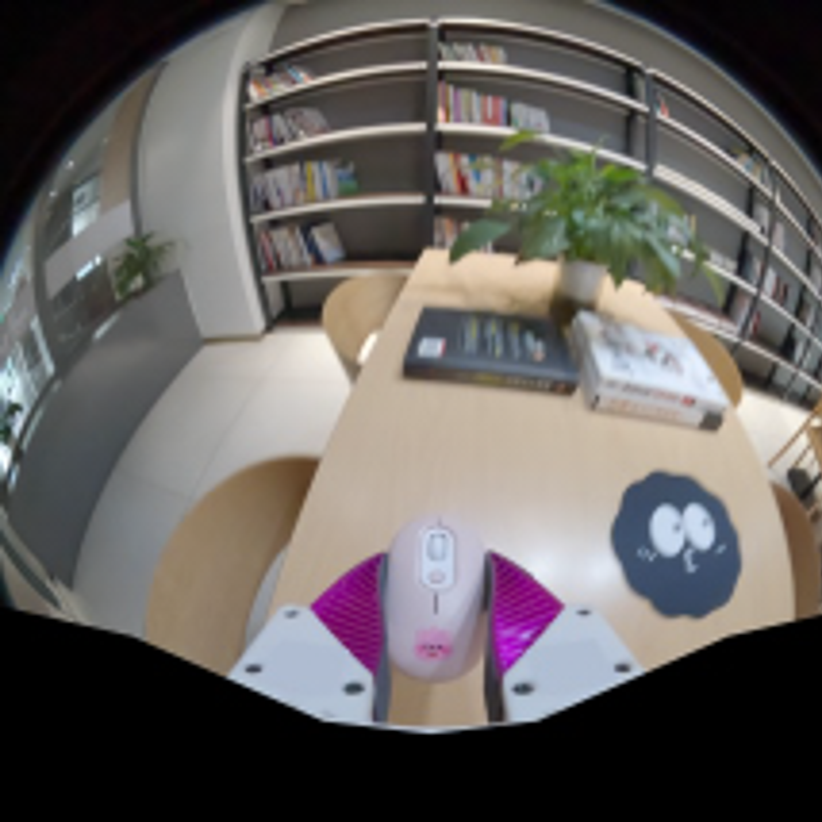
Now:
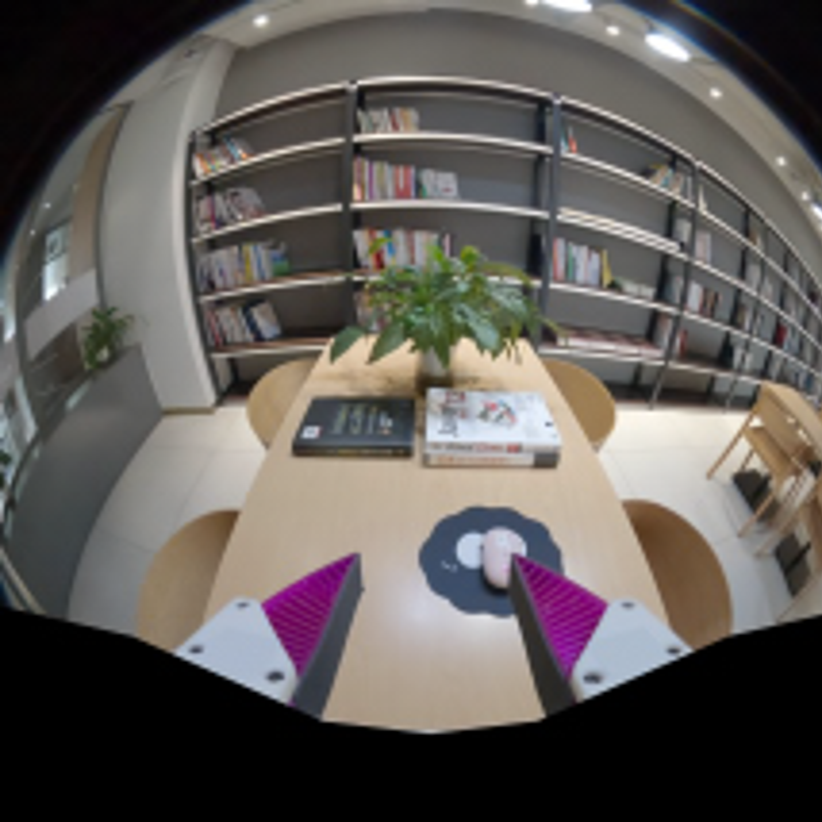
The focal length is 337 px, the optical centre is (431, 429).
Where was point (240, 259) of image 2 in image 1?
[301, 177]
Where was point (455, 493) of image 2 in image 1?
[633, 451]
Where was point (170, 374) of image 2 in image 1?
[215, 299]
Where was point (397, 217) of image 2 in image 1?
[485, 143]
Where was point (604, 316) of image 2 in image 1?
[687, 281]
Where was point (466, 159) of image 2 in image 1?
[558, 101]
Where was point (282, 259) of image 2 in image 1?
[350, 179]
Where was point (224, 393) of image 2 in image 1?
[274, 320]
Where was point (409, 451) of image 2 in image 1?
[571, 387]
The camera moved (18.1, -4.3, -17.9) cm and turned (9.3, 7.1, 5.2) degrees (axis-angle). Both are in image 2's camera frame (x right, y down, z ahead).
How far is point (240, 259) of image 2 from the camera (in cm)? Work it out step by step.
Match in image 1: (301, 177)
Lens distortion: too large to triangulate
Estimated depth ≈ 167.1 cm
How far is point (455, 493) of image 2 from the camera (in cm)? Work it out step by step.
Match in image 1: (633, 451)
Lens distortion: too large to triangulate
Estimated depth ≈ 58.7 cm
